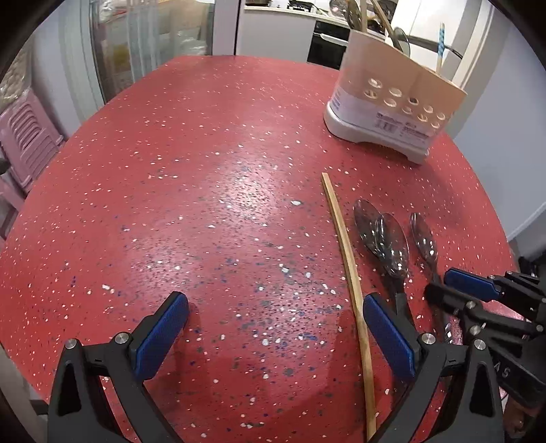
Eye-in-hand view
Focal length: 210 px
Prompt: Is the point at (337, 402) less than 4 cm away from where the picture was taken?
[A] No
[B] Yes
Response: [A] No

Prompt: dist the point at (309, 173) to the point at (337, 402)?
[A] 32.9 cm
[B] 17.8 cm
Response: [B] 17.8 cm

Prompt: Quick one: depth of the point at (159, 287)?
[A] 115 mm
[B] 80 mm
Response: [A] 115 mm

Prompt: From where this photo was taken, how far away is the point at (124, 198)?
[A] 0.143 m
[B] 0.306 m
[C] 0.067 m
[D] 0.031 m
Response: [A] 0.143 m

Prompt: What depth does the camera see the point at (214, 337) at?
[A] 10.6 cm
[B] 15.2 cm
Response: [A] 10.6 cm

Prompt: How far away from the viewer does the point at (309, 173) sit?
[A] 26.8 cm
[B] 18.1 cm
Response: [B] 18.1 cm

